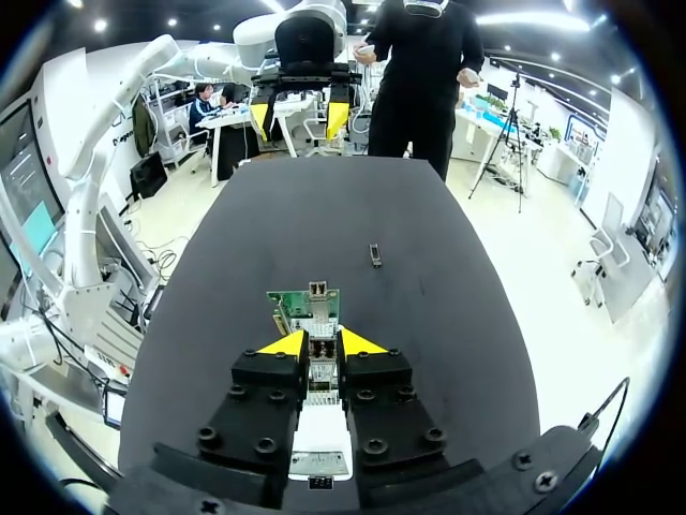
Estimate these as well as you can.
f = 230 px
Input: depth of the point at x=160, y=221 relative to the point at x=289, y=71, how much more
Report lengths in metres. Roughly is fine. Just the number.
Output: 1.6
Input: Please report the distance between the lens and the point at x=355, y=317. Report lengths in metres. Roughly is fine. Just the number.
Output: 0.3
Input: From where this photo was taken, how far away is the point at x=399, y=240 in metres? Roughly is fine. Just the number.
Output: 0.4
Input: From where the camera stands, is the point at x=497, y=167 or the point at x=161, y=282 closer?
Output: point at x=161, y=282
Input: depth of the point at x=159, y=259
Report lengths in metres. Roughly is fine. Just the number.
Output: 1.5
